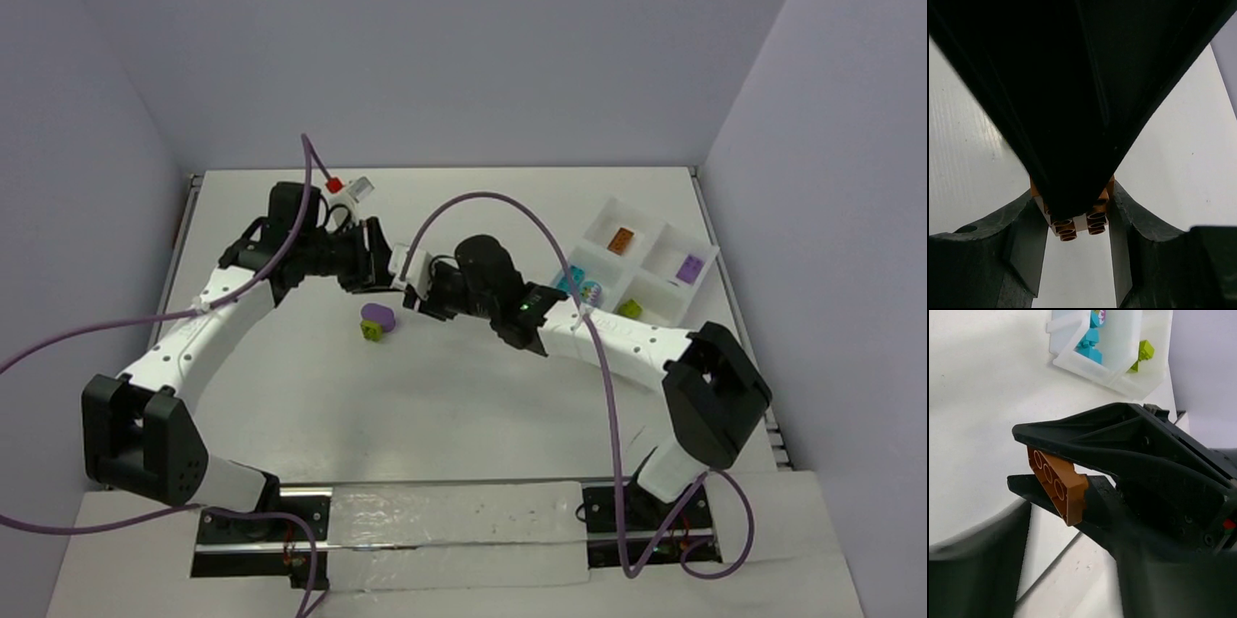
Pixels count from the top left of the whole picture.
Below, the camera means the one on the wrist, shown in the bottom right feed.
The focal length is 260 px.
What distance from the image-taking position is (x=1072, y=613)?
0.499m

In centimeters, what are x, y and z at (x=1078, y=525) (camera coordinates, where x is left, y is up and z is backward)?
(0.2, -3.8, -16.1)

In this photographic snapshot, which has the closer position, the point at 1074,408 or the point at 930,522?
the point at 930,522

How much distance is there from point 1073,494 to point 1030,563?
1.000 ft

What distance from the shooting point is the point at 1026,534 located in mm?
134

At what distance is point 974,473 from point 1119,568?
264 millimetres

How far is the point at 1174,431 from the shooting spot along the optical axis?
0.498 feet

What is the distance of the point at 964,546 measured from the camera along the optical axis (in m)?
0.077

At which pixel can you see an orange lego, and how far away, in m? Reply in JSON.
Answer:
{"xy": [1058, 486], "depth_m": 0.152}

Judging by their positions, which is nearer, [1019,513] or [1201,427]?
[1019,513]

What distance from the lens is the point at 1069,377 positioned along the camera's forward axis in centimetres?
42.9

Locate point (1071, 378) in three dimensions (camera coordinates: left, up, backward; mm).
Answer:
(19, 139, -432)

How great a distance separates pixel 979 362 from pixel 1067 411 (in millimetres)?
160

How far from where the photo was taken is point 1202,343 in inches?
25.48

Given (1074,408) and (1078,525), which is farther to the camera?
(1074,408)

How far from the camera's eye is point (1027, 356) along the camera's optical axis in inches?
14.40

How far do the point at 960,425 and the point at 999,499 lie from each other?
0.360 ft

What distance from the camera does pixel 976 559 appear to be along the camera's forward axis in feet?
0.232
